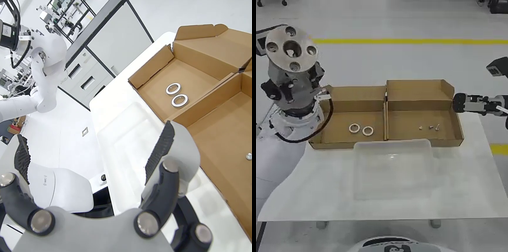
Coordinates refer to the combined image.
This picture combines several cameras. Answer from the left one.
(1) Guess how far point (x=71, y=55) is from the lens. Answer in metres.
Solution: About 0.932 m
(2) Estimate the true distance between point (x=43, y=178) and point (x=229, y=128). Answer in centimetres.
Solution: About 57.5 cm
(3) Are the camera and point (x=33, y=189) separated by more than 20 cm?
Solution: Yes
